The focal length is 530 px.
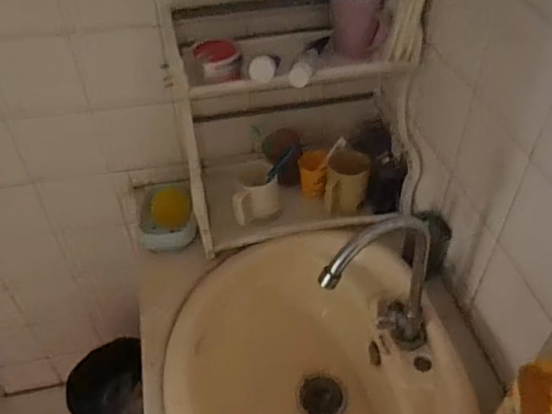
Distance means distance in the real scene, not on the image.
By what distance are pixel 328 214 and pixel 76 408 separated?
71.5cm

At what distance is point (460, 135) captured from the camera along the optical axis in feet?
2.595

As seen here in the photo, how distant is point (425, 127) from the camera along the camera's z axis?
34.74 inches

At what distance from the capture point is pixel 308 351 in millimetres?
929

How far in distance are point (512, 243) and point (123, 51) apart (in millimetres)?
702

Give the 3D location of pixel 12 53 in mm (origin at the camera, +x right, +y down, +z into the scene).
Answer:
(-432, -252, 899)

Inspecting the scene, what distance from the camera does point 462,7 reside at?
2.429 ft

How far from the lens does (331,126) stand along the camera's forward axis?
1.091 metres

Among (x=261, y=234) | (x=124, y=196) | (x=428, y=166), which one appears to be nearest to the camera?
(x=428, y=166)

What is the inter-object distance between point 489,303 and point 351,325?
24.4 cm

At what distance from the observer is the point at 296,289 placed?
3.114 ft

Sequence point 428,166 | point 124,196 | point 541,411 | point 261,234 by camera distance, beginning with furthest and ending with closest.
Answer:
point 124,196 → point 261,234 → point 428,166 → point 541,411

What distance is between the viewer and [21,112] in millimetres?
970

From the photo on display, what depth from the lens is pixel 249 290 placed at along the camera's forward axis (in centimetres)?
94.7

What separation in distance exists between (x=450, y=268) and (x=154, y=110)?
61.1 cm

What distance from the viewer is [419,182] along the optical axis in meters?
0.945

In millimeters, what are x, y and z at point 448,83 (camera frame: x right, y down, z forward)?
(260, -185, 798)

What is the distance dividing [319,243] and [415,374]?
0.982ft

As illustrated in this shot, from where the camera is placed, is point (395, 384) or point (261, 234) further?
point (261, 234)

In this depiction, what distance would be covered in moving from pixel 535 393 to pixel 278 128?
2.209ft

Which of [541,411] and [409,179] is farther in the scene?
[409,179]

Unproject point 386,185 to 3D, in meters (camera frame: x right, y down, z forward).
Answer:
(0.204, -0.040, 0.980)

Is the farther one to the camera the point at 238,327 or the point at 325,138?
the point at 325,138
